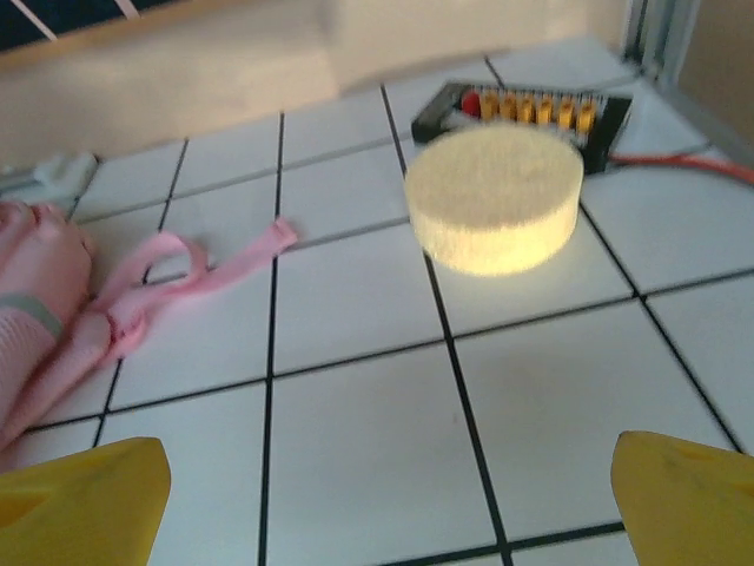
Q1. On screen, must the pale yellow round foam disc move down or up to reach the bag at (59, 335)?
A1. down

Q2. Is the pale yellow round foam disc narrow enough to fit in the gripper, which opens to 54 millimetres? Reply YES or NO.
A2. NO

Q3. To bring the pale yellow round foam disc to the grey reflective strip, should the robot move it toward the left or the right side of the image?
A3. left

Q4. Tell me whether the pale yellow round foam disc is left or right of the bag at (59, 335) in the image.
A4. right

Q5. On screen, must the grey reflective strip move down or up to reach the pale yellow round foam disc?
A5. up

